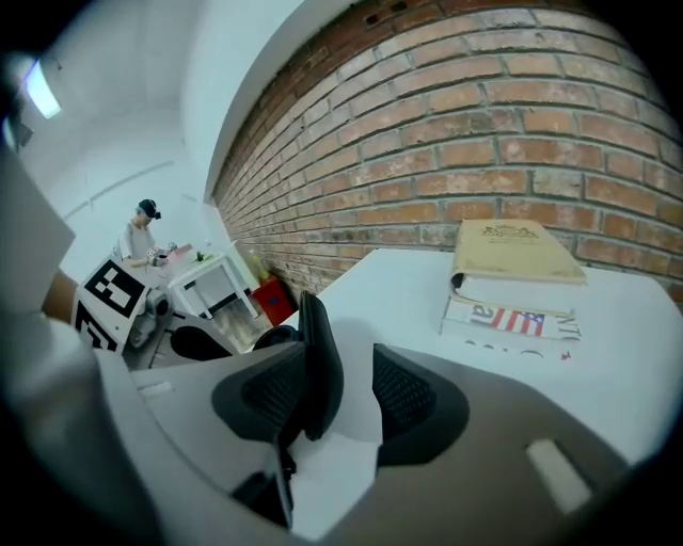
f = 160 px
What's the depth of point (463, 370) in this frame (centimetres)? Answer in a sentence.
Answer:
Looking through the camera, point (463, 370) is about 12.6cm away.
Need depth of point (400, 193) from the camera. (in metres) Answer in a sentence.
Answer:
The camera is separated from point (400, 193) by 0.363m.
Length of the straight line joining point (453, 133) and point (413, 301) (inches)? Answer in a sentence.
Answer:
Between point (453, 133) and point (413, 301), the distance is 13.2in.
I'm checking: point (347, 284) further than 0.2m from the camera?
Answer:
Yes.
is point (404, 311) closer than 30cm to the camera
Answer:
Yes.
